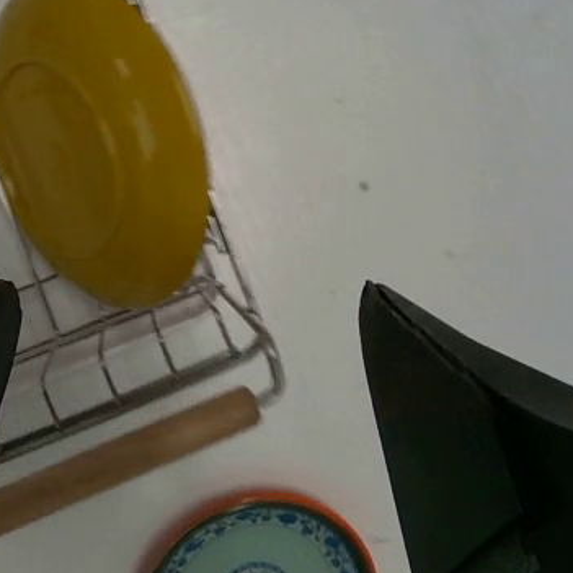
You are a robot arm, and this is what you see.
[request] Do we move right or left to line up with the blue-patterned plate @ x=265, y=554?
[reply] Right
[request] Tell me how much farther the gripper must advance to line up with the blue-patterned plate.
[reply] Around 0.010 meters
